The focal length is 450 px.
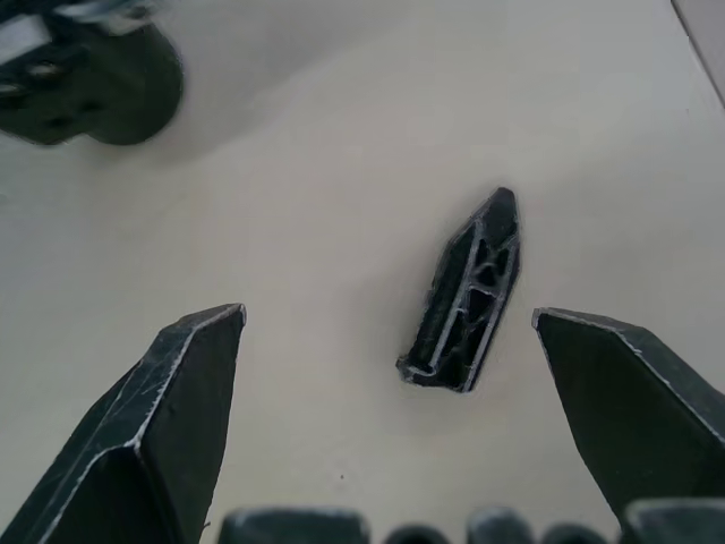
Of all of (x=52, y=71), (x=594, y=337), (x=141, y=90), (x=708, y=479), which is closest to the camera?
(x=708, y=479)

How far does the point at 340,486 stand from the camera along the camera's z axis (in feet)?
0.51

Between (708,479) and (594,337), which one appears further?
(594,337)

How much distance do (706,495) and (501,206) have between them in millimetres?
102

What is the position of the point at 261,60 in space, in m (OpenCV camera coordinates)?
(-0.039, -0.076, 0.161)

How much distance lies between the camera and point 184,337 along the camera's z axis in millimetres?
73

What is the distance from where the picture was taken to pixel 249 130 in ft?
0.53

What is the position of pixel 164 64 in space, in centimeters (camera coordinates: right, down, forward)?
(-6.7, -6.8, 14.5)

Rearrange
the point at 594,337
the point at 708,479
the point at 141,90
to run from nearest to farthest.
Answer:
the point at 708,479
the point at 594,337
the point at 141,90

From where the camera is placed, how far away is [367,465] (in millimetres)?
155

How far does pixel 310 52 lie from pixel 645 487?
16.0 cm

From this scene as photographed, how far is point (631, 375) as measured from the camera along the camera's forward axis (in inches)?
2.78

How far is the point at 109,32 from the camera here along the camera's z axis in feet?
0.36

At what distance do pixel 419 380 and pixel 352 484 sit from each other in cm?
4.7

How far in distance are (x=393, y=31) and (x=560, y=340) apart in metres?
0.13

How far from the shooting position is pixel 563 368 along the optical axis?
0.09 metres

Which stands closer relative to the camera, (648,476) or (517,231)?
(648,476)

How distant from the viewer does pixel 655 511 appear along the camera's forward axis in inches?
1.87

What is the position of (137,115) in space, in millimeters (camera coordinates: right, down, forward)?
(-76, -51, 145)

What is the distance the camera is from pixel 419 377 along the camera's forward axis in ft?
0.47

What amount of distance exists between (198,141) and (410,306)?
0.10 metres

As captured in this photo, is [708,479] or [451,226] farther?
[451,226]

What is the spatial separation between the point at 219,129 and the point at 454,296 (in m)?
0.10
